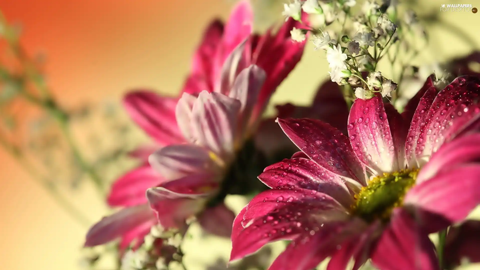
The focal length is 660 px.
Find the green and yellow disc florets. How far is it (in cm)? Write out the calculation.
Location: (383, 194)
Edge pixels: (354, 214), (418, 169)
Apparent size = sqrt((418 - 354)**2 + (214 - 169)**2) = 78 px
Real size ~ 1.6 cm
Depth = focal length * real size / apparent size = 660 * 1.6 / 78 = 13.5 cm
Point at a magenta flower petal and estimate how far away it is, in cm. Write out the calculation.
Location: (283, 223)
Edge pixels: (232, 242), (339, 204)
Apparent size = sqrt((339 - 232)**2 + (242 - 204)**2) = 114 px
Real size ~ 2.1 cm
Depth = focal length * real size / apparent size = 660 * 2.1 / 114 = 12.2 cm
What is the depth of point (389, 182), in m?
0.13
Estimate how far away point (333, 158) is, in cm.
13.2
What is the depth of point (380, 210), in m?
0.13
